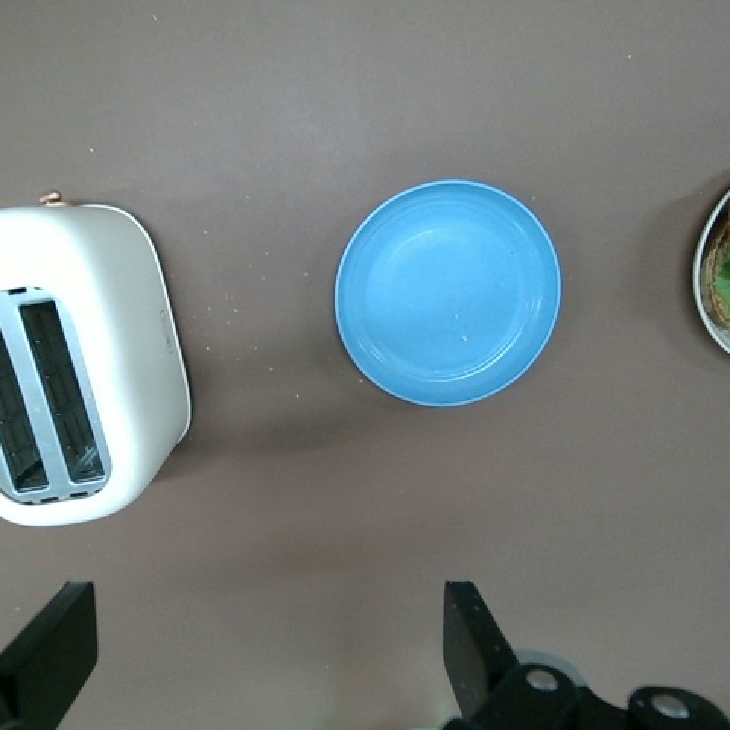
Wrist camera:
**How should I move — left/right, up/down — so the gripper aims at the toaster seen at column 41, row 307?**
left by 0.179 m, up by 0.085 m

**Check the distance from my fingertips to the blue plate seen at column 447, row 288.**
0.417 m

**Along the approach vector, what's the offset from the TCP to the toaster?**
0.258 m

